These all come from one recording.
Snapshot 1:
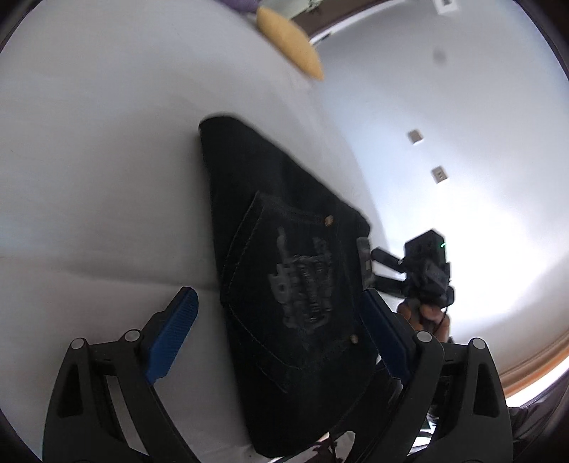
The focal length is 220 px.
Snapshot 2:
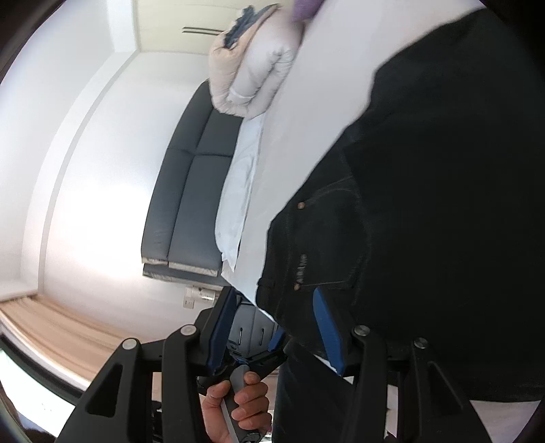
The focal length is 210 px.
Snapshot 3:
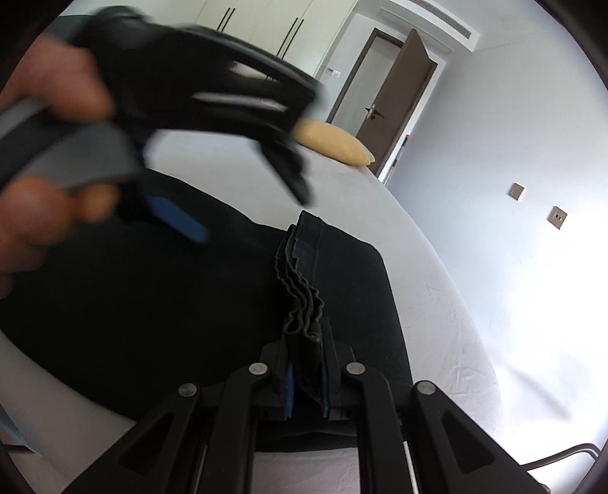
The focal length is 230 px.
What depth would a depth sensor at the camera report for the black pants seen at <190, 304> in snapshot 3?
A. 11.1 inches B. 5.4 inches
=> B.
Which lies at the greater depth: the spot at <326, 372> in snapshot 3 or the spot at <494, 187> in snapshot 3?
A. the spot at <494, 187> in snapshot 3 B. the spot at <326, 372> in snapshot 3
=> A.
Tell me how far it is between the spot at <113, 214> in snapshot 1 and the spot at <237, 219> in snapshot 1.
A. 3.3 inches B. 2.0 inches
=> A.
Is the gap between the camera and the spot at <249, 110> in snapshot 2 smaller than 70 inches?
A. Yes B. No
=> A.
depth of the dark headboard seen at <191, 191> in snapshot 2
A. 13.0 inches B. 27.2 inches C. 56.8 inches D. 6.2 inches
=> C.
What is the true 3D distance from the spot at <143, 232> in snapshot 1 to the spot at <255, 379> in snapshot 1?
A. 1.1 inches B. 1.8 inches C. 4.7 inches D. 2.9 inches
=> C.
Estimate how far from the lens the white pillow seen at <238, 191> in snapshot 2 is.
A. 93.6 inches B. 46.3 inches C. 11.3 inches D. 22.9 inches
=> B.
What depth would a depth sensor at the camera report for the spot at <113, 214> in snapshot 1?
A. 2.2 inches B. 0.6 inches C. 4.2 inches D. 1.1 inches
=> C.
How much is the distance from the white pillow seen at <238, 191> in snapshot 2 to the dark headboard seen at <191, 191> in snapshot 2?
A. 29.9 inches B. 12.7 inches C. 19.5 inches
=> C.
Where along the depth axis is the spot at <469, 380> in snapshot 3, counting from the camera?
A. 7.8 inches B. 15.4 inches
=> A.
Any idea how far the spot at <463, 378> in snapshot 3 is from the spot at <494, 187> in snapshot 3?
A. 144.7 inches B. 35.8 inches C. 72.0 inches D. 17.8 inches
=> C.
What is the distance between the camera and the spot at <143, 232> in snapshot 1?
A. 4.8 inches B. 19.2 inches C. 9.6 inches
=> A.
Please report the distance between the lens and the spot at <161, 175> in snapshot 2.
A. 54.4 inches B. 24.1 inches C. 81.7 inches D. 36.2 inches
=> A.
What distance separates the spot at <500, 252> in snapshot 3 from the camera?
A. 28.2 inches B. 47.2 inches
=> B.
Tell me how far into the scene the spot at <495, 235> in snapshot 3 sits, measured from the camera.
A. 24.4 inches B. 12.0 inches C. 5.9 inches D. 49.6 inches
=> D.
